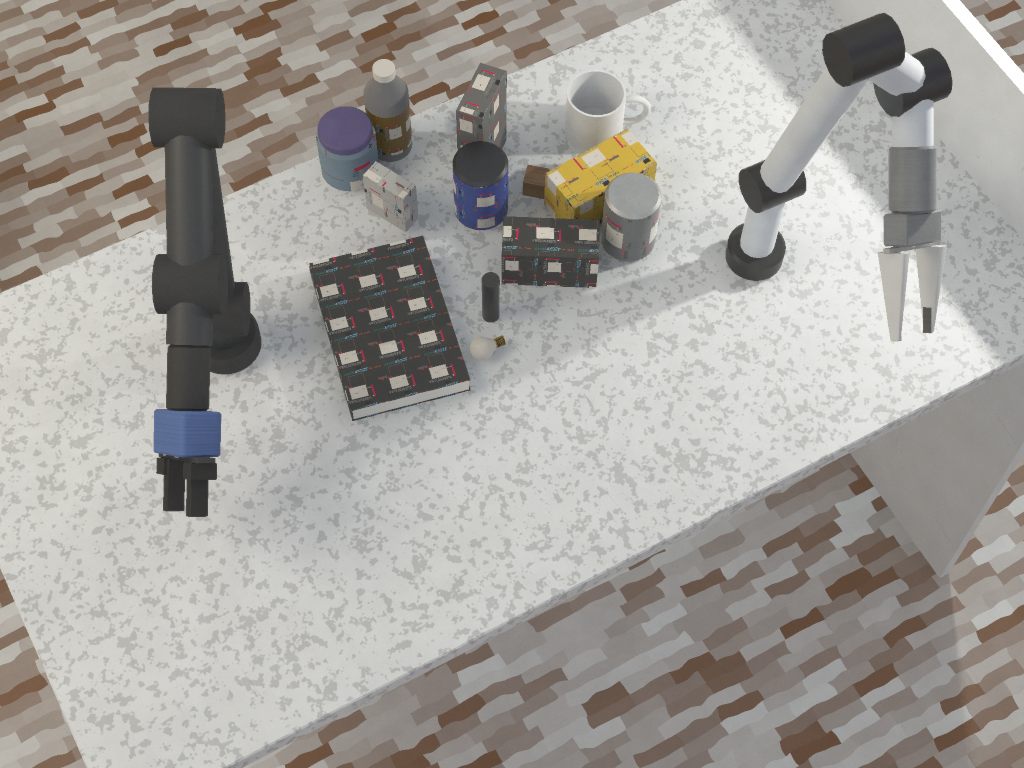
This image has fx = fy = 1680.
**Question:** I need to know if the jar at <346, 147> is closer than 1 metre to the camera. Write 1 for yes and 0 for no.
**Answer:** 0

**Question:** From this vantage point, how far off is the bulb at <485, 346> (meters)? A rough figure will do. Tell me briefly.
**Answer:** Its depth is about 2.2 metres.

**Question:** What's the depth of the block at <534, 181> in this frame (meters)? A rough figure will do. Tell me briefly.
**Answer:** The depth is 2.3 metres.

